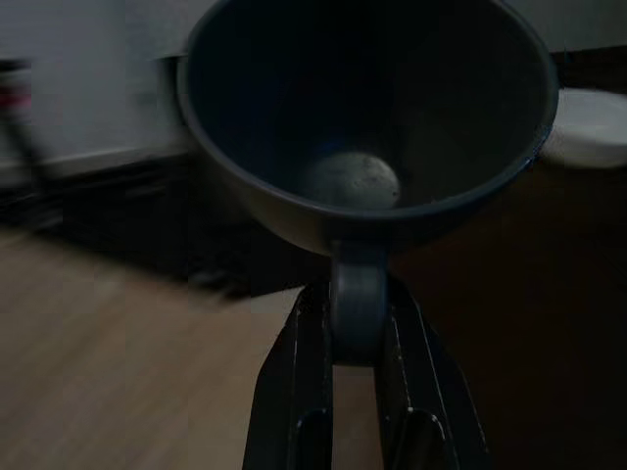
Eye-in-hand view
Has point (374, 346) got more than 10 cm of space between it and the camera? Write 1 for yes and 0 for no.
0
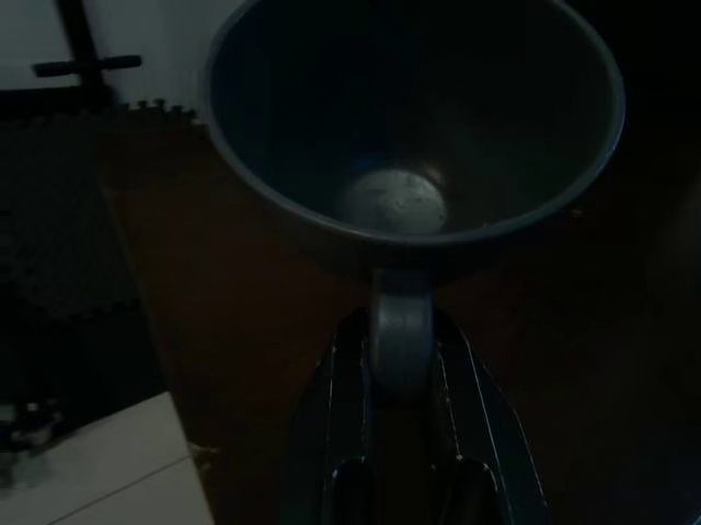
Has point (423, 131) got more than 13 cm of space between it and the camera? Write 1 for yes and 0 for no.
1
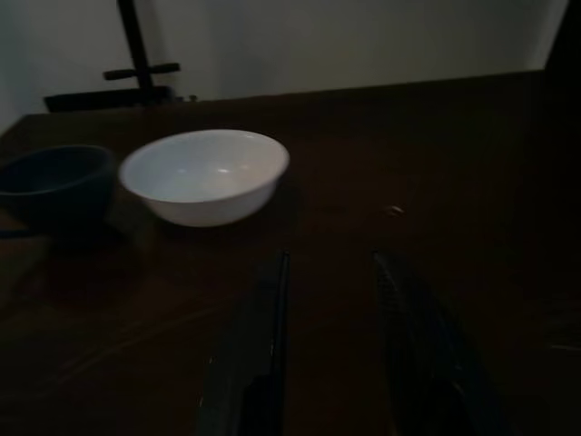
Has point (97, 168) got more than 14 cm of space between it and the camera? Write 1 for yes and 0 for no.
1
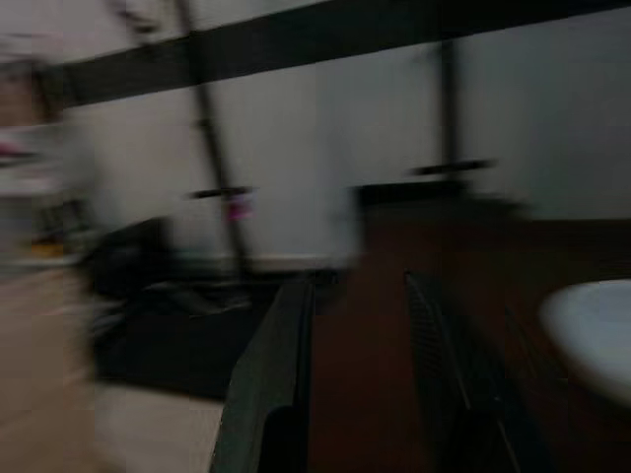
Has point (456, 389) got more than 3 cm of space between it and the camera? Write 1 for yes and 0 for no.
1
